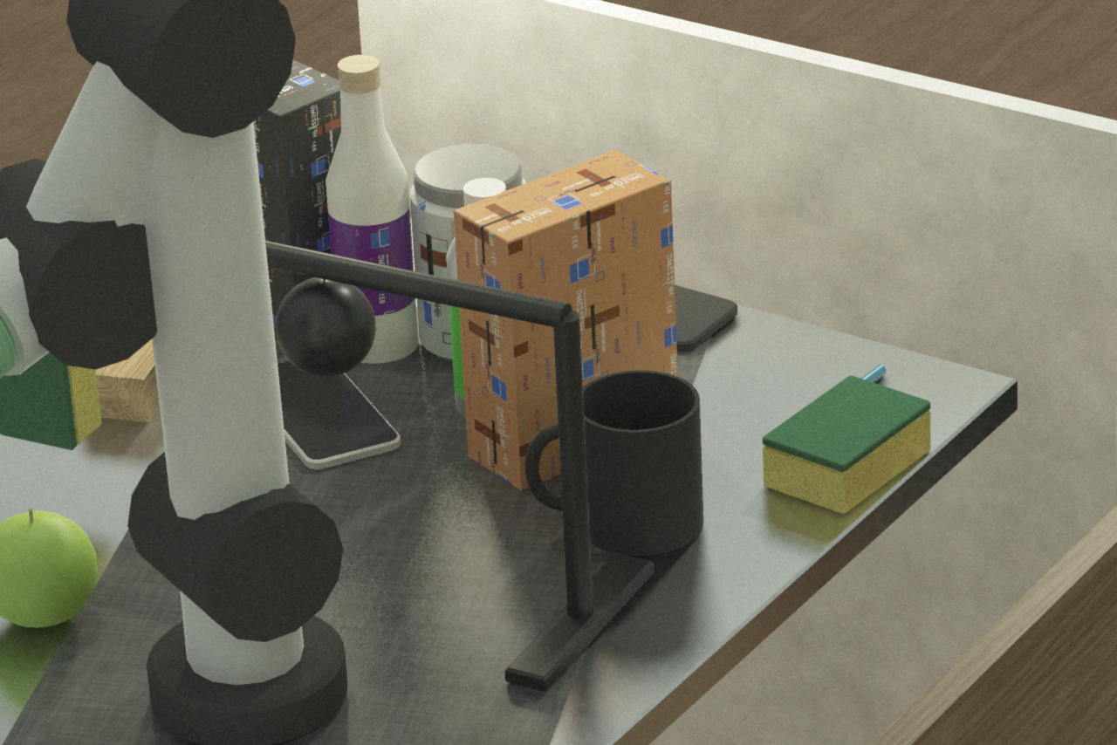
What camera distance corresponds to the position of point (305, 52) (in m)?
5.74

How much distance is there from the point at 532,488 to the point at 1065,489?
0.57m

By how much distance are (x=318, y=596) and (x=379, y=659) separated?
121 millimetres

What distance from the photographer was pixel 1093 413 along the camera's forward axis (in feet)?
11.16

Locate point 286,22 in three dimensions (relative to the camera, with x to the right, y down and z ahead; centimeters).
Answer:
(-16.2, -20.9, 265.4)

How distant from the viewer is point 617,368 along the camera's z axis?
10.318 feet

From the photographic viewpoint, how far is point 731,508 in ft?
10.18

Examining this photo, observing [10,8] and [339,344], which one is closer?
[339,344]

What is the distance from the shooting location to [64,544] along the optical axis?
116.92 inches

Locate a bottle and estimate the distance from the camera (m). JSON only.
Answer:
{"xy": [372, 204], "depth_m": 3.241}

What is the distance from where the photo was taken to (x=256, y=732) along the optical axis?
285.3cm

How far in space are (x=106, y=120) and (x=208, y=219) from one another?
8.7cm

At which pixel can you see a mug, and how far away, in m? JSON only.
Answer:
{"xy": [636, 462], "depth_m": 3.014}

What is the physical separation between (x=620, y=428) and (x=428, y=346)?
25.8 cm

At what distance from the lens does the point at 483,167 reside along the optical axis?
3.26 meters

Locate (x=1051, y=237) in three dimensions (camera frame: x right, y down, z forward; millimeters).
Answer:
(371, -101, 3353)

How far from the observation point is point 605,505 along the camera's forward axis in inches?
119.68

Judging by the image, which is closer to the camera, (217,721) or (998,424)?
(217,721)

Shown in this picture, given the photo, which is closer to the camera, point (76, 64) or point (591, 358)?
point (591, 358)
